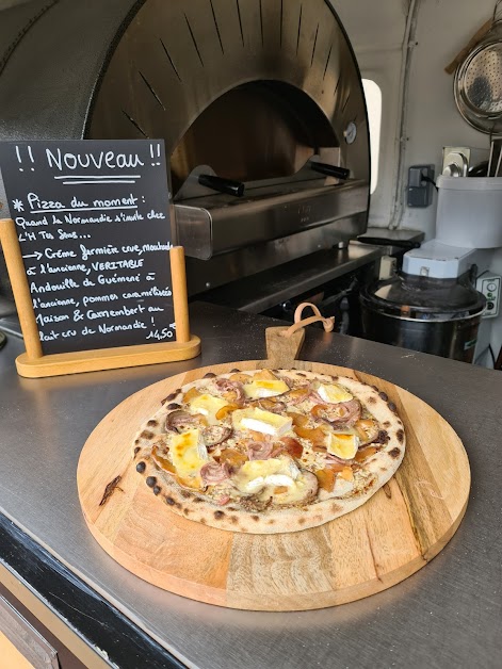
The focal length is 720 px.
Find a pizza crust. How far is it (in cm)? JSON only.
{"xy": [274, 515], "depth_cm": 79.2}
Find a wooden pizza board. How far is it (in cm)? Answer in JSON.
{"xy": [291, 555], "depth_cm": 75.9}
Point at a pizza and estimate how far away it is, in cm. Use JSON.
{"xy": [270, 450], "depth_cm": 88.6}
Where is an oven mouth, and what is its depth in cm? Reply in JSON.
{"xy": [254, 135], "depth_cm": 172.7}
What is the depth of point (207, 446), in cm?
90.1
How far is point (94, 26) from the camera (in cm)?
115.0
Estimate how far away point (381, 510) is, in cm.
80.3
